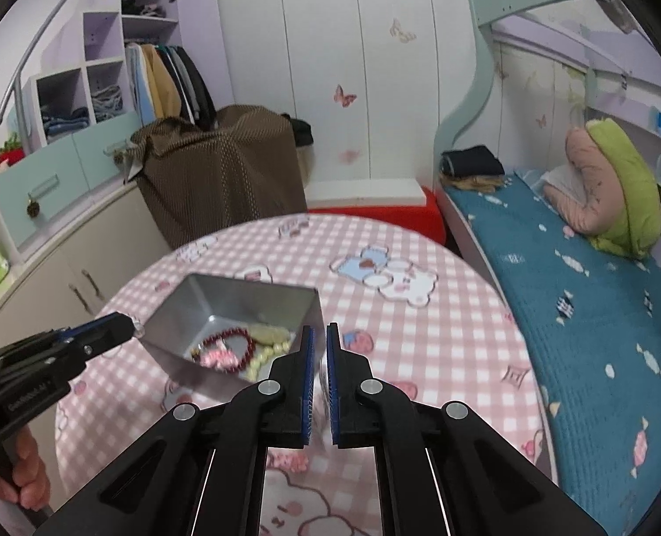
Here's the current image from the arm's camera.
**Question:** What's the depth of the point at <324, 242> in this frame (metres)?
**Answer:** 0.403 metres

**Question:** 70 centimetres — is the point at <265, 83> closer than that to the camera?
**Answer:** no

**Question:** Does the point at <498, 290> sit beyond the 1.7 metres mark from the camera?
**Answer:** no

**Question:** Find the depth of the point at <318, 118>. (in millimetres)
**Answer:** 1356 millimetres

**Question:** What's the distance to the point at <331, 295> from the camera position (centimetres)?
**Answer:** 30.8 centimetres

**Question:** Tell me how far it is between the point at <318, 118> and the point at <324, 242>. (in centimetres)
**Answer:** 124.6 centimetres

